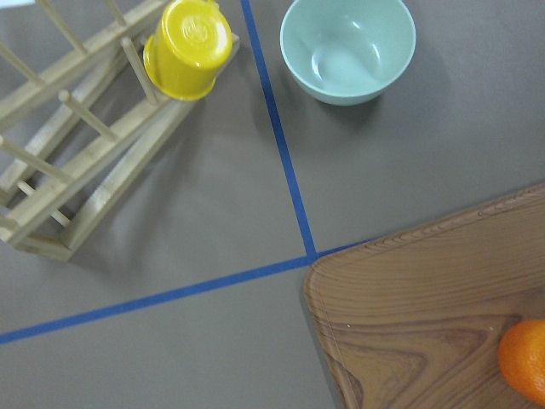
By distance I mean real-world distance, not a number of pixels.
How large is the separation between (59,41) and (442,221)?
0.52 meters

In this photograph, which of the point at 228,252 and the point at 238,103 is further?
the point at 238,103

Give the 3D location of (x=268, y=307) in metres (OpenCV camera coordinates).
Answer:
(-0.004, 0.102, 0.404)

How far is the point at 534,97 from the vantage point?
1.416 feet

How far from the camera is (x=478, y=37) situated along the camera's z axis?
45.6cm

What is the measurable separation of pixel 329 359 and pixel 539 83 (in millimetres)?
375

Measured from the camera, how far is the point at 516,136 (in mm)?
423

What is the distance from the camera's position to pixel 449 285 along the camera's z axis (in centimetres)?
38.5

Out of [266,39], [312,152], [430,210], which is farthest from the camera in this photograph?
[266,39]

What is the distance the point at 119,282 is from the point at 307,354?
21.1 cm

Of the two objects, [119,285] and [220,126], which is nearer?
[119,285]

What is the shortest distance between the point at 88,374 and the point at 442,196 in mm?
409

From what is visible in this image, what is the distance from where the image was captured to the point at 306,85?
1.332 ft

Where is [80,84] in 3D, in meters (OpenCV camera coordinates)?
(-0.229, -0.145, 0.471)

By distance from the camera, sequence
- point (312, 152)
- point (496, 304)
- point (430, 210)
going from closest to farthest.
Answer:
point (496, 304) → point (430, 210) → point (312, 152)

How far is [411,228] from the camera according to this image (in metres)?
0.41

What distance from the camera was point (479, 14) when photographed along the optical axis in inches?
18.23

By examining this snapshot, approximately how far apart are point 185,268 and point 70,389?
16.6 centimetres

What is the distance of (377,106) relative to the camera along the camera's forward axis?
448mm

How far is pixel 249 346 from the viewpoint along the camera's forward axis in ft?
1.30

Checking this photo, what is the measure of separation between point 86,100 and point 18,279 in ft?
0.71

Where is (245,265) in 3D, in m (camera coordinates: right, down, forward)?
(-0.029, 0.062, 0.417)

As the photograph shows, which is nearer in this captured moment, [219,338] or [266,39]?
[219,338]
